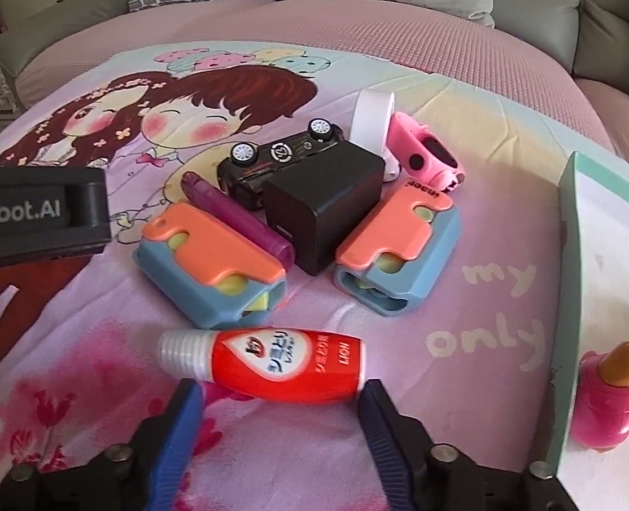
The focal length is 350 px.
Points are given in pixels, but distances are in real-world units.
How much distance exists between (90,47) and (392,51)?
2.459ft

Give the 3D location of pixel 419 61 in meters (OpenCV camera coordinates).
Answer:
(0.131, -0.237, 0.361)

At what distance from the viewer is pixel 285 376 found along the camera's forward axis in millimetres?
108

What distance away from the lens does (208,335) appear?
0.12 metres

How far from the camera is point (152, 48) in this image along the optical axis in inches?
15.94

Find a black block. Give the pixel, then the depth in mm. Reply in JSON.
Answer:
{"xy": [321, 207], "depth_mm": 129}

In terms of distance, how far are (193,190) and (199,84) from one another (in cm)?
17.0

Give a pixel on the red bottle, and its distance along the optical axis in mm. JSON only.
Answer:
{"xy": [271, 361], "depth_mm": 109}

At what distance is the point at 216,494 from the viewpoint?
3.68 inches

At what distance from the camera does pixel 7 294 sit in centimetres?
14.3

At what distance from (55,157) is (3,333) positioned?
0.17m

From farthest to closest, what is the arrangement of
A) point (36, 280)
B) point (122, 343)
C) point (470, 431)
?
point (36, 280) > point (122, 343) > point (470, 431)

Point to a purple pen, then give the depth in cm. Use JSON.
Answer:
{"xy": [237, 221], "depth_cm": 15.5}

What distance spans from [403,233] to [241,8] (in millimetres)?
860

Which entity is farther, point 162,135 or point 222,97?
point 222,97

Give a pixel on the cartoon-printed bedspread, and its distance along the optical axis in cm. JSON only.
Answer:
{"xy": [92, 395], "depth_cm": 11.3}

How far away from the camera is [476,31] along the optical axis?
0.49m

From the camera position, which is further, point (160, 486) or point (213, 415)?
point (213, 415)

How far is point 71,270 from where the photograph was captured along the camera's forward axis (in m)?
0.15

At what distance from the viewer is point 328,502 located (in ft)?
0.31

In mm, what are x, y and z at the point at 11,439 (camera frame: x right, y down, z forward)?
(-133, 78, 93)

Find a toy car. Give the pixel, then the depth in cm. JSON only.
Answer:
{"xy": [271, 158], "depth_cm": 16.7}
